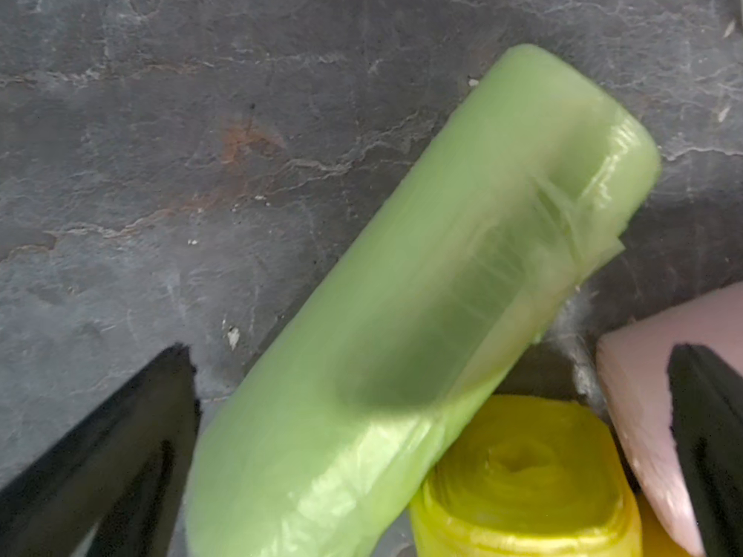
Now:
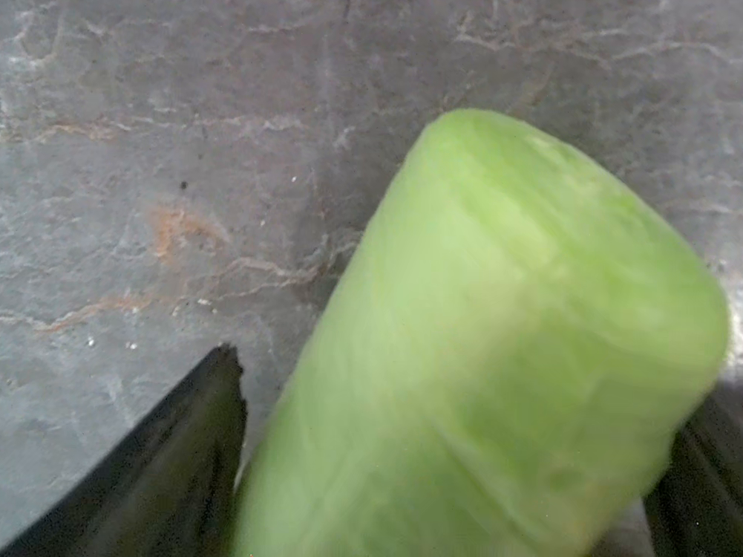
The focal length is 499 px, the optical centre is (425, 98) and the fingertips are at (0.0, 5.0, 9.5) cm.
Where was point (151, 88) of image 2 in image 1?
[234, 35]
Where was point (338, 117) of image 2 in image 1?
[371, 53]
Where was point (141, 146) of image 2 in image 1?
[221, 78]
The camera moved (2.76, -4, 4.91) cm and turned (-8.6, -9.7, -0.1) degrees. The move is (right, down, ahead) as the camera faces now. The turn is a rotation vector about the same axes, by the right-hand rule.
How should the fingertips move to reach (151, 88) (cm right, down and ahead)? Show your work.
Same point in image 1: (234, 35)
Lens distortion: small
With the camera's turn undone = (234, 35) rotated by (8.6, 9.7, 0.1) degrees = (322, -39)
Disparity in x = 322 − 151 = 171 px
Pixels from centre = 322 − 425 = -103 px
Depth = (focal length × move right − pixels from centre × move ahead) ÷ disparity = (499 × 2.76 − (-103) × 4.91) ÷ 171 = (1377.24 − (-505.73)) ÷ 171 = 1882.97 ÷ 171 = 11.0 cm
Right of the camera = (x − centre x) × depth ÷ focal length = (151 − 425) × 11.0 ÷ 499 = -6.0 cm
Down from the camera = (y − centre y) × depth ÷ focal length = (88 − 98) × 11.0 ÷ 499 = -0.2 cm
Offset = (right, down, depth) − fingertips = (-6.0, -0.2, 11.0) − (0.0, 5.0, 9.5) = (-6.0, -5.2, 1.5) cm
Between the fingers? no
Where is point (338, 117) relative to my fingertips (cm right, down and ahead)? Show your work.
Same point in image 1: (371, 53)
Lens distortion: small
With the camera's turn undone = (371, 53) rotated by (8.6, 9.7, 0.1) degrees = (456, -24)
Disparity in y = -24 − 117 = -141 px
Pixels from centre = -24 − 98 = -122 px
Depth = (focal length × move down − pixels from centre × move ahead) ÷ disparity = (499 × (-4) − (-122) × 4.91) ÷ (-141) = (-1996 − (-599.02)) ÷ (-141) = -1396.98 ÷ (-141) = 9.9 cm
Right of the camera = (x − centre x) × depth ÷ focal length = (338 − 425) × 9.9 ÷ 499 = -1.7 cm
Down from the camera = (y − centre y) × depth ÷ focal length = (117 − 98) × 9.9 ÷ 499 = 0.4 cm
Offset = (right, down, depth) − fingertips = (-1.7, 0.4, 9.9) − (0.0, 5.0, 9.5) = (-1.7, -4.6, 0.4) cm
Between the fingers? no
